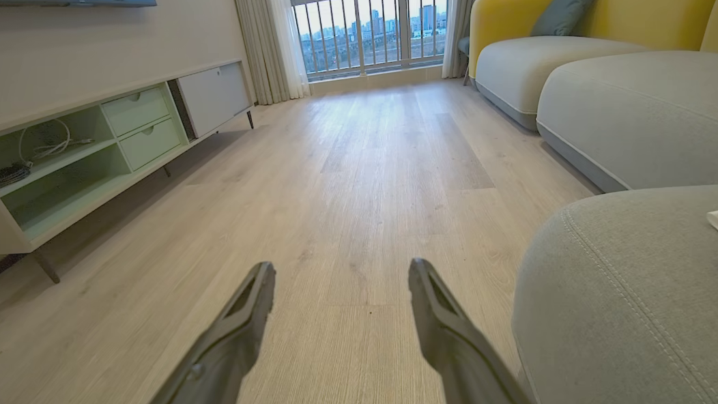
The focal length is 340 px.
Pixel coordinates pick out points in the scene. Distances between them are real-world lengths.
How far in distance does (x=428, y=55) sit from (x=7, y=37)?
354.7 cm

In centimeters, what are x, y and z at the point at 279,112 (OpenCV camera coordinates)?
(-74.5, -82.9, 319.5)

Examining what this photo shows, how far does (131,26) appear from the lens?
6.073ft

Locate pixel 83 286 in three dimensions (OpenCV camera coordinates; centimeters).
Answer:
(-90.4, 27.7, 104.5)

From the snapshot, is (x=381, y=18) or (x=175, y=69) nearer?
(x=175, y=69)

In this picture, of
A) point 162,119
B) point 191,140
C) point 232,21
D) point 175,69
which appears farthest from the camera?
point 232,21

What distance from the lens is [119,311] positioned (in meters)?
0.909

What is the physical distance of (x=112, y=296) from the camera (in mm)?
978

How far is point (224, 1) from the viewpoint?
9.863 ft

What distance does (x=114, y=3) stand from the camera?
65.16 inches

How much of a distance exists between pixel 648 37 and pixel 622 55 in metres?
0.511

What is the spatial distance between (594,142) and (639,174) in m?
0.246

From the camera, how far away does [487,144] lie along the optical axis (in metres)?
1.720

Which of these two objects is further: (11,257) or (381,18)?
(381,18)

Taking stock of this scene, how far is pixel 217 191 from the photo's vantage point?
1.624 meters

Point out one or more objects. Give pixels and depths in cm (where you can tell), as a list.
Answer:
- balcony window (373, 25)
- seat (639, 318): 29.8 cm

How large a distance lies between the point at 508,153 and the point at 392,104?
57.34 inches

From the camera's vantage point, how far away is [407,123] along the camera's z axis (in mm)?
2253
